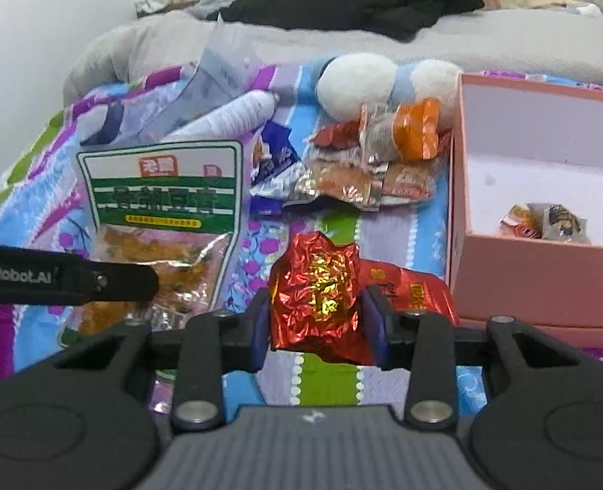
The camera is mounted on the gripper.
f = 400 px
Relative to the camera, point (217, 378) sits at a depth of 2.8 inches.
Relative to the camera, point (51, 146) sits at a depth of 27.1 inches.
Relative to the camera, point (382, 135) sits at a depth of 19.3 inches.
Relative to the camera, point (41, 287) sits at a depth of 4.7 inches.
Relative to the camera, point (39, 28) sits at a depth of 41.5 inches.
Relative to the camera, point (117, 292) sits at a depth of 6.4 inches.
